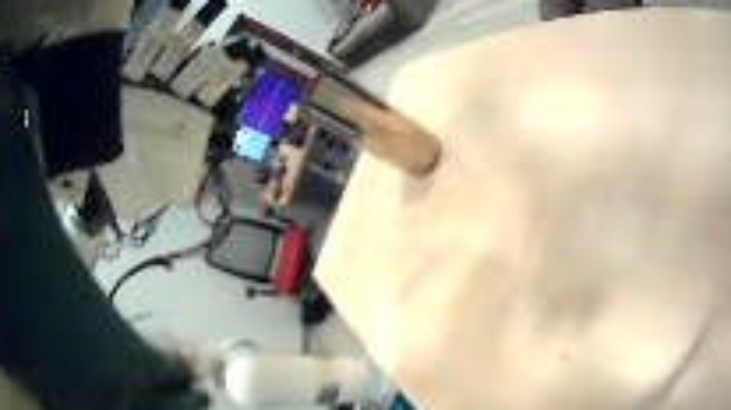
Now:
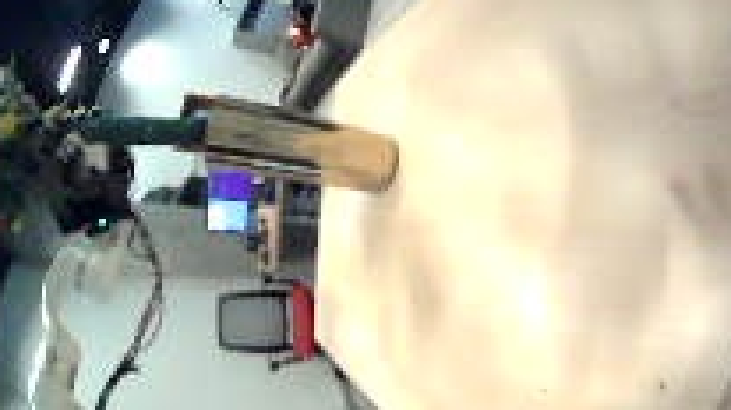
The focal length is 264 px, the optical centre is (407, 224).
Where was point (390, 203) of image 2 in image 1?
[421, 188]
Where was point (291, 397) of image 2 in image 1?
[259, 326]
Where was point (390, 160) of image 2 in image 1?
[434, 154]
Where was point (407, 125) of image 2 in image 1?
[459, 133]
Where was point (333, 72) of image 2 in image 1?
[387, 40]
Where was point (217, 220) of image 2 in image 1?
[239, 146]
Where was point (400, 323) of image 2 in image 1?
[405, 277]
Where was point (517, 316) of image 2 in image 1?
[493, 291]
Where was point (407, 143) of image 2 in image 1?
[453, 146]
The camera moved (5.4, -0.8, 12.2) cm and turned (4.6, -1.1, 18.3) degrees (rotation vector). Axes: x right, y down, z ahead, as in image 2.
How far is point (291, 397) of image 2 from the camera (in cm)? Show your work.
In image 1: (259, 326)
Lens distortion: too large to triangulate
Depth ~ 169.5 cm
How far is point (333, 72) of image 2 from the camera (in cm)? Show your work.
In image 1: (387, 40)
Lens distortion: too large to triangulate
Depth ~ 278.5 cm
